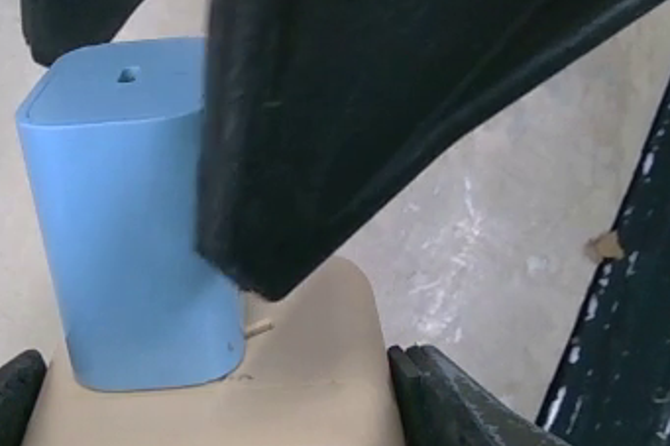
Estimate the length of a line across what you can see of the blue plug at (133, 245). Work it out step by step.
Real size ≈ 5.1 cm
Edge pixels: (104, 45), (154, 389)
Size in the image = √((154 - 104)² + (389 - 45)²) = 348 px
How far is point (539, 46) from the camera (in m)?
0.09
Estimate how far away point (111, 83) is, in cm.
11.7
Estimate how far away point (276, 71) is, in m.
0.08
